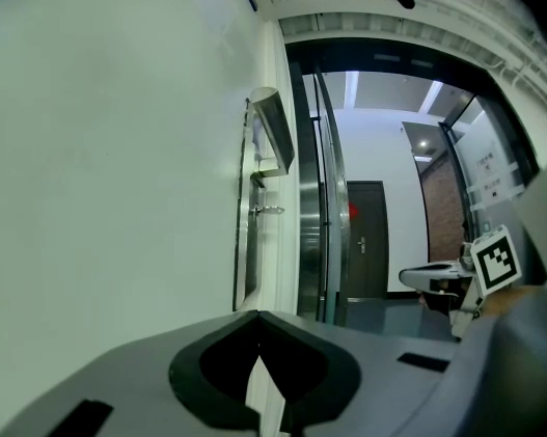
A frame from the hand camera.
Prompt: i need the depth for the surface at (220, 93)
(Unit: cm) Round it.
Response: 16 cm.

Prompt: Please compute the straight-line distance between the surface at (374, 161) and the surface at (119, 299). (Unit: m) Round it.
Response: 4.14 m.

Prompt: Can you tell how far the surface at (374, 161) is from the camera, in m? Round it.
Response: 3.19 m.

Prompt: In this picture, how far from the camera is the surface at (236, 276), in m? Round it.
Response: 0.18 m.

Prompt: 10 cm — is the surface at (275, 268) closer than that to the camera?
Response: No.

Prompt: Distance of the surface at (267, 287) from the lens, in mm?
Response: 250 mm.

